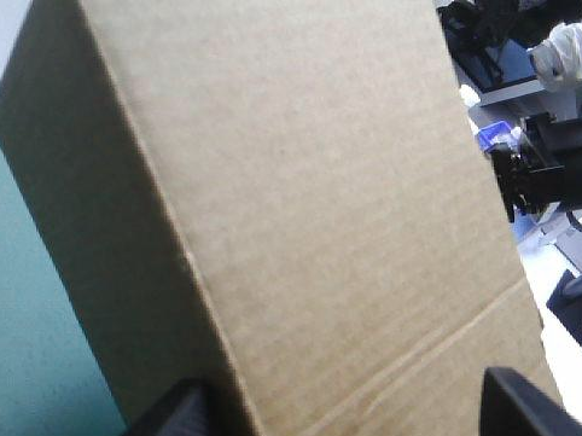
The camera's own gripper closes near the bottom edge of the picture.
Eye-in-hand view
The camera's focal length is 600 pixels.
For alignment with the box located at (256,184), is a rightward move of the end effector required?
No.

How far must the jaws travel forward to reach the level of the box? Roughly is fine.
0.02 meters.

Looking through the gripper camera, what's the vertical distance between the gripper's aim line and the box? Roughly is fine.
Up: 0.04 meters.

